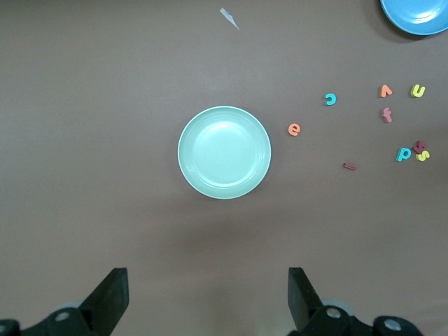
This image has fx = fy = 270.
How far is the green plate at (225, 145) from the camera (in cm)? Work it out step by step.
Physical size ≈ 19.5 cm
Opposite edges: (224, 106), (224, 198)
Size in pixels = 198 - 106 = 92 px
Depth = focal length × physical size / size in pixels = 270 × 19.5 / 92 = 57.2 cm
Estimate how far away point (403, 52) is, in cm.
57.6
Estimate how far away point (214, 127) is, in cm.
58.4
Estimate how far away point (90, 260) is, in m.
0.630
